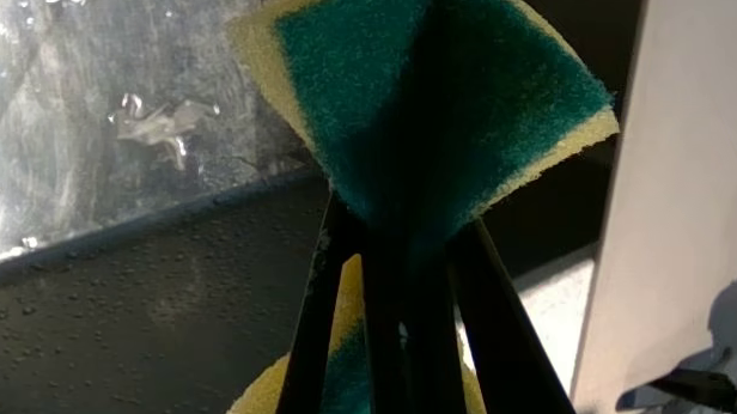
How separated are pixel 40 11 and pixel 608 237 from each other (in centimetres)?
36.1

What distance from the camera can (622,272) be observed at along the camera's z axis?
48.5cm

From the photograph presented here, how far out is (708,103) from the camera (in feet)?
1.593

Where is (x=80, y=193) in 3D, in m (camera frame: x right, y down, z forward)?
(-0.182, -0.008, 0.482)

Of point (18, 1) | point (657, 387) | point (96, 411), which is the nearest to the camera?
point (96, 411)

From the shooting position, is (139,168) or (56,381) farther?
(139,168)

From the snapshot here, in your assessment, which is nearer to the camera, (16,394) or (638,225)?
(16,394)

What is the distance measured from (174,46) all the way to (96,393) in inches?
9.47

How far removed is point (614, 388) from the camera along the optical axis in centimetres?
52.4

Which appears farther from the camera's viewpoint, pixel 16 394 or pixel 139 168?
pixel 139 168

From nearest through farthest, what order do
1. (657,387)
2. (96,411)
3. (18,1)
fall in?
(96,411) → (18,1) → (657,387)

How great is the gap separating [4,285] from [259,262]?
153 millimetres

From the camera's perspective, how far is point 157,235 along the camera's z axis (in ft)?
1.677

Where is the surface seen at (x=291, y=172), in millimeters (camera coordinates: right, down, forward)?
(-58, -25, 580)

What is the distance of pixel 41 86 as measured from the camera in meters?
0.457

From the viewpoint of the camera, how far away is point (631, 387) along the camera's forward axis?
21.13 inches

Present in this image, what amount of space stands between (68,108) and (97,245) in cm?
8.9

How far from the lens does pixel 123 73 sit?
19.22 inches

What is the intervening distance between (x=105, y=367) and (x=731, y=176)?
41.3cm

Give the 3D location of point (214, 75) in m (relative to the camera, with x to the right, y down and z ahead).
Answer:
(-0.105, -0.089, 0.529)

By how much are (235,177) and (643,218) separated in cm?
27.3

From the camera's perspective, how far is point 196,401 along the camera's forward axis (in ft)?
1.181

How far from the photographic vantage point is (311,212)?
54.8 centimetres
